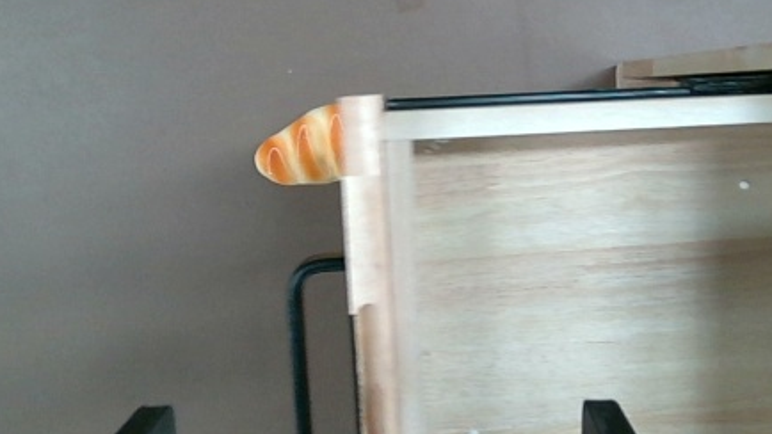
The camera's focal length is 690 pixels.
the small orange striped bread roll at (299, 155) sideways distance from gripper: left by 8.7 cm
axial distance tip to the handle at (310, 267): 16.5 cm
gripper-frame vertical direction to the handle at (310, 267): down
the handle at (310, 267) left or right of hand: left
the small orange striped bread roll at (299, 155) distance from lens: 55.7 cm
